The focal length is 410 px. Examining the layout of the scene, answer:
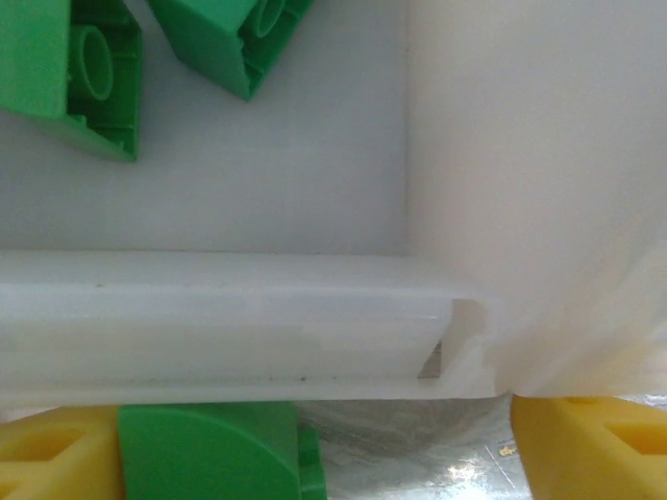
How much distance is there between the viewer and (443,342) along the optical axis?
0.067 m

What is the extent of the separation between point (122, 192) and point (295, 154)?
0.042 m

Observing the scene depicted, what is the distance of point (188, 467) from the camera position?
0.213ft

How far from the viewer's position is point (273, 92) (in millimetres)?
100

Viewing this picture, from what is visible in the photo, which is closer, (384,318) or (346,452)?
(384,318)

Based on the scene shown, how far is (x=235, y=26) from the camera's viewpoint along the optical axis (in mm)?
70

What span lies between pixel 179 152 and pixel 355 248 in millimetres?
48

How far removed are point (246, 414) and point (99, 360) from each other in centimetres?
2.5

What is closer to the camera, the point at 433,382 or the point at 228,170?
the point at 433,382

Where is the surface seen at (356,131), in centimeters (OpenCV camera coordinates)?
(0.5, -3.0, 10.2)

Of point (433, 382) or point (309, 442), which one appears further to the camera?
point (309, 442)

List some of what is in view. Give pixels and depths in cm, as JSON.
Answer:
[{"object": "green brick", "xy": [208, 448], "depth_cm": 6.4}]

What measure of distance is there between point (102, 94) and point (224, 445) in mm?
68

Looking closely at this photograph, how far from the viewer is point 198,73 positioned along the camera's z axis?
9.7cm

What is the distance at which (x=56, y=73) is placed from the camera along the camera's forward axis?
0.208 ft

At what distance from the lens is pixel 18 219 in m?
0.091

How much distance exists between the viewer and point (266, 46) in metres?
0.091

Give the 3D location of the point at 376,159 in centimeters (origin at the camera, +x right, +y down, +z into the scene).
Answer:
(1.0, -2.3, 10.2)
